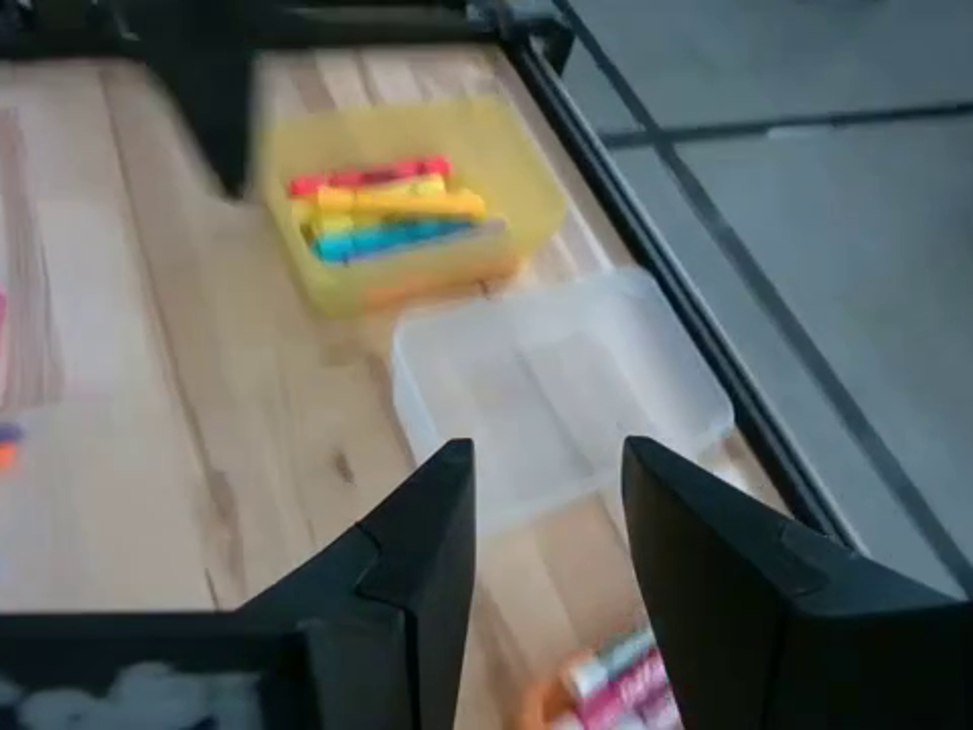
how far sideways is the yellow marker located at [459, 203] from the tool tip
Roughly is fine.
Left 4 cm.
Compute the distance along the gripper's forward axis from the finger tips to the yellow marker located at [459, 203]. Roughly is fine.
40 cm.
